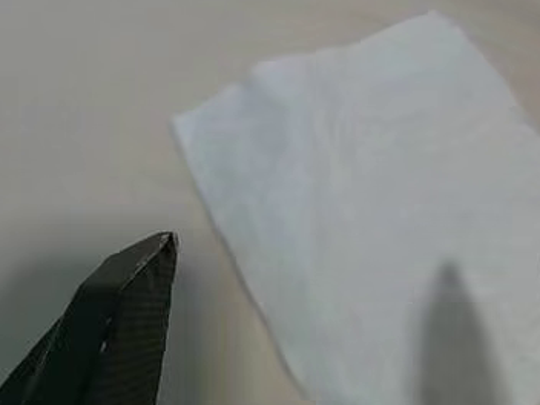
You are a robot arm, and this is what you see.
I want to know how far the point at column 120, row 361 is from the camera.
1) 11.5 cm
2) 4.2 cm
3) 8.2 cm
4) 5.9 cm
3
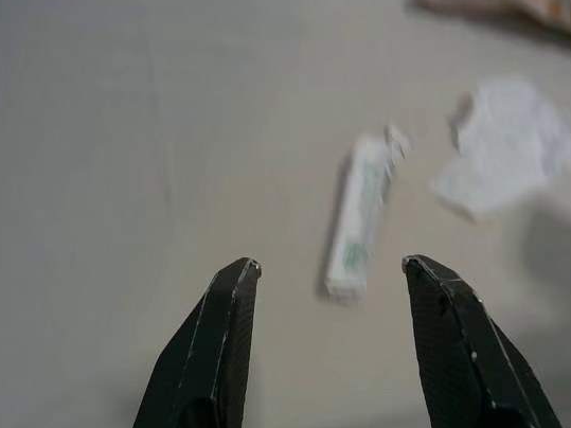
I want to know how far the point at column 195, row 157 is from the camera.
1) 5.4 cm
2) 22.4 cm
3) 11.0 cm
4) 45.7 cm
4
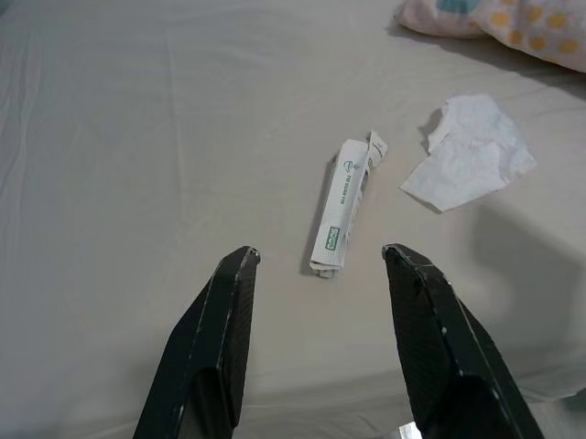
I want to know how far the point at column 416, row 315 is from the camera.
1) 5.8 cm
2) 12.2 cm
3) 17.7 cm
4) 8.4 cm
4
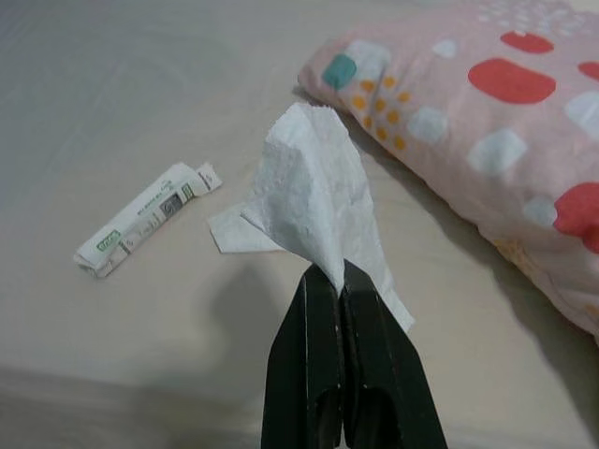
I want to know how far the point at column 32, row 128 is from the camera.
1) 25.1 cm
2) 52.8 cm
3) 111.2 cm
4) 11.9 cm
2
